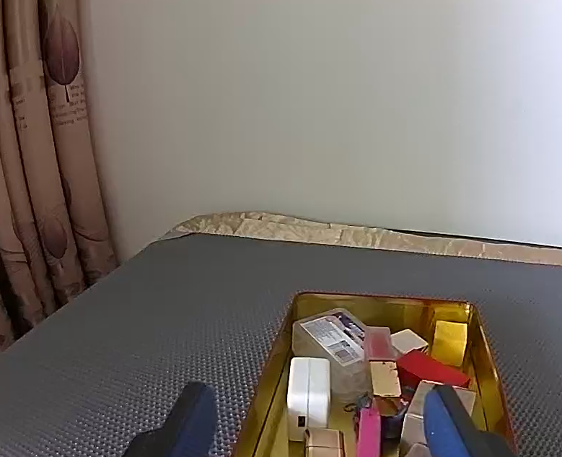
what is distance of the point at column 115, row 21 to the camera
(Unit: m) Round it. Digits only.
0.78
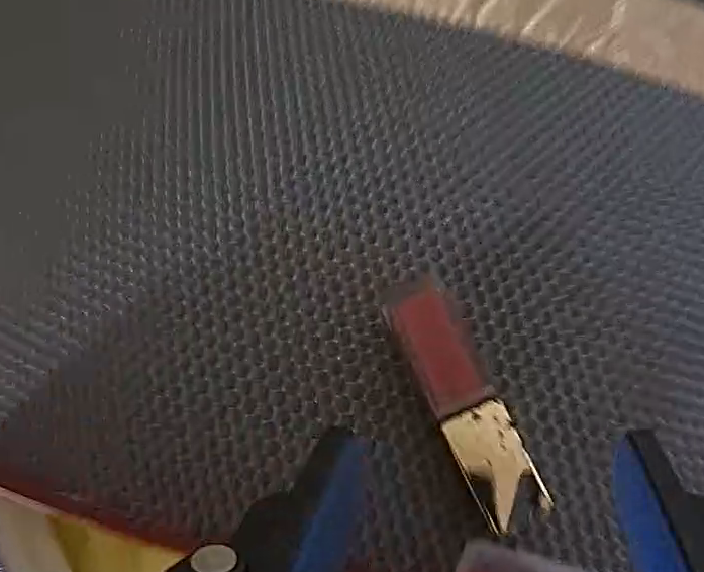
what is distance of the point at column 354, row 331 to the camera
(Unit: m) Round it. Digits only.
0.24
